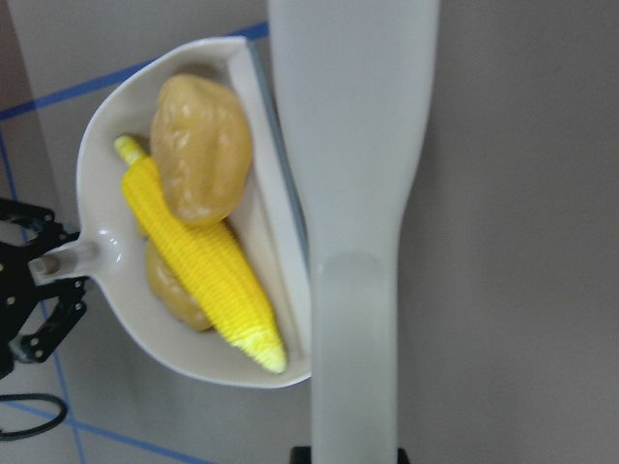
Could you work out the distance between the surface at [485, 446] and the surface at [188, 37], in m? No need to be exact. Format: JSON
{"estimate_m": 0.38}
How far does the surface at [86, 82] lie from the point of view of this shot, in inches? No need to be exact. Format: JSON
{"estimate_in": 17}
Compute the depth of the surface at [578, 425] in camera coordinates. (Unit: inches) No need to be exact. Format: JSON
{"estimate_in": 11}
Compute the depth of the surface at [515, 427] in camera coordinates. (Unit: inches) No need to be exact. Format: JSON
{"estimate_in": 12}
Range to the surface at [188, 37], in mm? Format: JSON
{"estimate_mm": 357}
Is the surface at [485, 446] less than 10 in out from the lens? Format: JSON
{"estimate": false}
